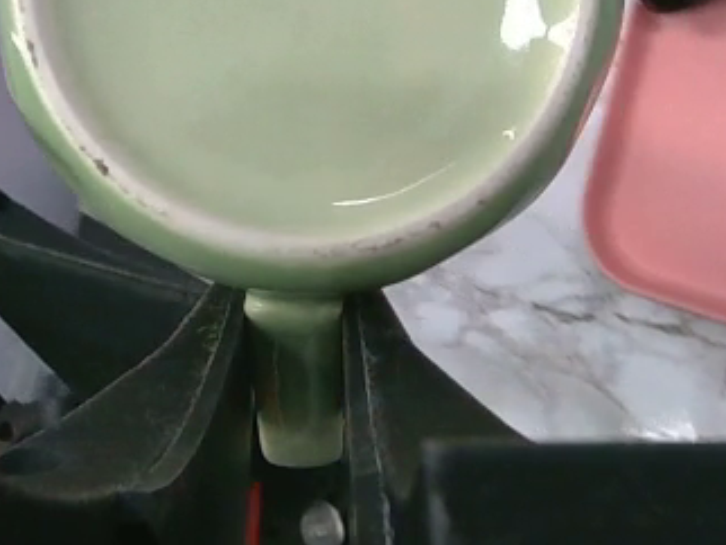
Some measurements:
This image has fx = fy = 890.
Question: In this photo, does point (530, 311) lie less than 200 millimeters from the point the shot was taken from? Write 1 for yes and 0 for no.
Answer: 0

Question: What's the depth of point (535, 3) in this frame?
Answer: 100 millimeters.

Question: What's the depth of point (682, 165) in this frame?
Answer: 358 millimeters.

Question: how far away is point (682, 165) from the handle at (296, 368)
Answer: 277 millimeters.

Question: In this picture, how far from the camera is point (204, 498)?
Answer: 83 millimeters.

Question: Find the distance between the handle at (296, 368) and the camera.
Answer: 124 millimeters.

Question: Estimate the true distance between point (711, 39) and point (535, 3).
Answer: 284 millimeters.

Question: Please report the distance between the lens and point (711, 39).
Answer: 350 millimeters.

